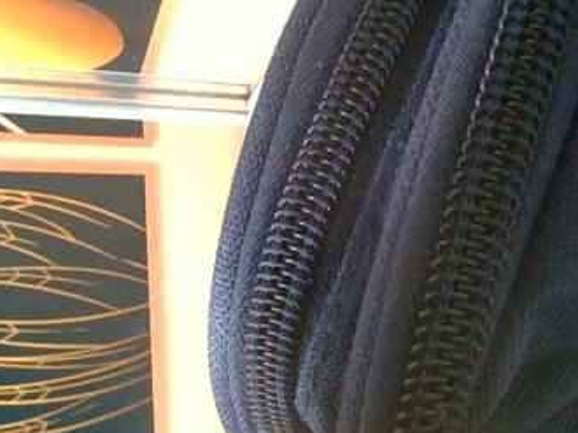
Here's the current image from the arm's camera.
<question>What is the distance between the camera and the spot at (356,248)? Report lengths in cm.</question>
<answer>8.8</answer>
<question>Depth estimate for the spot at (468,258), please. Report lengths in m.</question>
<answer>0.074</answer>
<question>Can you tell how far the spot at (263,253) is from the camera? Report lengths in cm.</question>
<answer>9.3</answer>
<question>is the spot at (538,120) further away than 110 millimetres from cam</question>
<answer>No.</answer>
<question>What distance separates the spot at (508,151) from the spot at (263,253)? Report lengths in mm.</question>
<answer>35</answer>
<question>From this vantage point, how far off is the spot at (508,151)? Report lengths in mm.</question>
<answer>76</answer>
